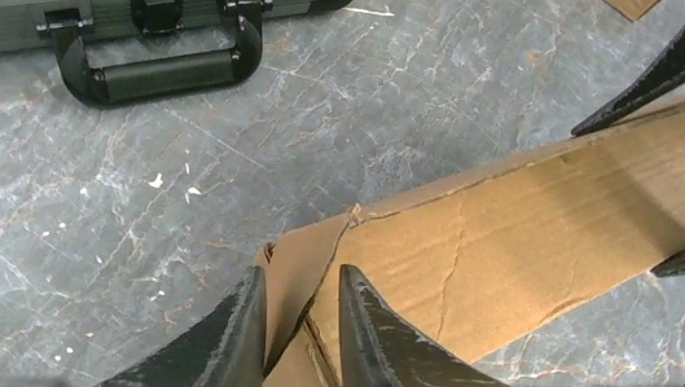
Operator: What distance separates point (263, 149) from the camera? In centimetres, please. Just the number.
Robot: 40.0
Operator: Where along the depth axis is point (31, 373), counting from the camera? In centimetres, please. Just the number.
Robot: 29.9
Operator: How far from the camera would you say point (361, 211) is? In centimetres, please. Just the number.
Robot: 18.6
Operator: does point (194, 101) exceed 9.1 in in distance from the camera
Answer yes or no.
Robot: yes
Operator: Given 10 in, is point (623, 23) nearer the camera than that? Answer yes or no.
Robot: no
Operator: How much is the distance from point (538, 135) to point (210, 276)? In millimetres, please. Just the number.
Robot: 299
